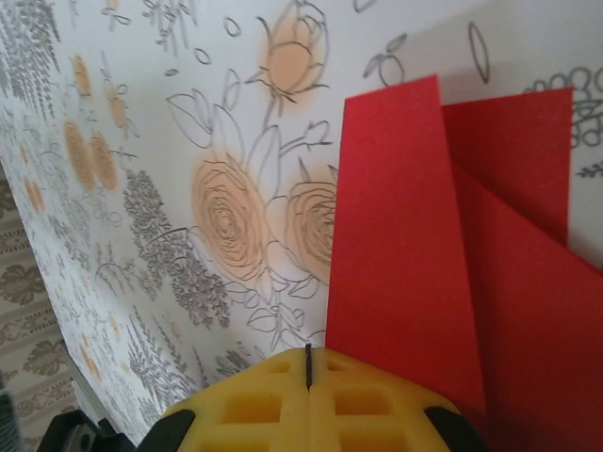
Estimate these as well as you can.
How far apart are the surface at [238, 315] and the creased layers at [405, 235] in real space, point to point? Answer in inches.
3.1 inches

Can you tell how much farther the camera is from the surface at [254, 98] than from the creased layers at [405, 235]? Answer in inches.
0.9 inches

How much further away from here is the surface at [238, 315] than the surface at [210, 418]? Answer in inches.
2.7 inches

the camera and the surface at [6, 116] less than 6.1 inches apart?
No

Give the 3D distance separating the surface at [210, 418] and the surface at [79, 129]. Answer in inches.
7.4 inches

